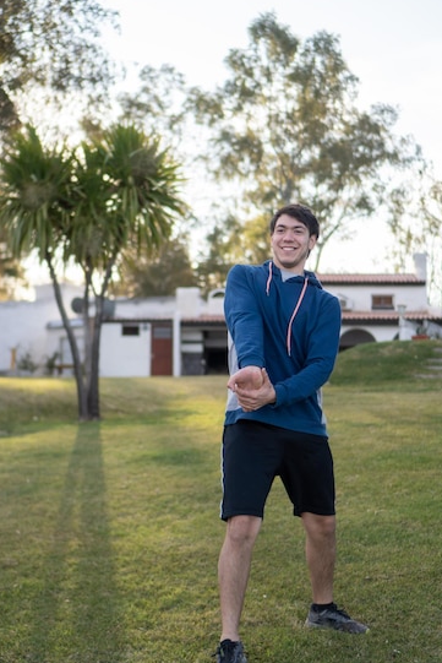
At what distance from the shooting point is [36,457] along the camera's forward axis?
10.1 metres

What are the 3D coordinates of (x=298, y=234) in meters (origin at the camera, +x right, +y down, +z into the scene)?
(0.36, -0.45, 3.95)

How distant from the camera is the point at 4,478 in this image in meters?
8.62

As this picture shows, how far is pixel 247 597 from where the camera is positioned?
15.1ft

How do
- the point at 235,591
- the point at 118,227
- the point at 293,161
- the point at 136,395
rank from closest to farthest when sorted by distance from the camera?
the point at 235,591 → the point at 118,227 → the point at 136,395 → the point at 293,161

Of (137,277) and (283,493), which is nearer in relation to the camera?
(283,493)

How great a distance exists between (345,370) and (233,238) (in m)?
18.1

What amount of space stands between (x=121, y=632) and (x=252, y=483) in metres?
1.16

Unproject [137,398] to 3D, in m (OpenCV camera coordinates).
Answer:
(-1.71, 1.38, 17.51)

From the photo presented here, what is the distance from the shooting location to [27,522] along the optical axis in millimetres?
6585

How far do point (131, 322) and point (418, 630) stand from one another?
29.8m

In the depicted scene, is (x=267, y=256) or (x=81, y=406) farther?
(x=267, y=256)

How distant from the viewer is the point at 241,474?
143 inches

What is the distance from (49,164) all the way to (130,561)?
34.7ft

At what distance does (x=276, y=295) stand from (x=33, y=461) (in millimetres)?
6589

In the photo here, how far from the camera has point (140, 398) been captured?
1756 cm

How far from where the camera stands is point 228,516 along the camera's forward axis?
11.9 ft

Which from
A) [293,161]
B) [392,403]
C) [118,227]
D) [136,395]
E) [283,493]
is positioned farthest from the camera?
[293,161]

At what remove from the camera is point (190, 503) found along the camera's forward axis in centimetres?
704

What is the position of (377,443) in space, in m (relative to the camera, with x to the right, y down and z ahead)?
(1.60, 1.14, 8.71)

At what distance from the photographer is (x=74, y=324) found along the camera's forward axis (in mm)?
32623

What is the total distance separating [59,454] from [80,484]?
2.30 m
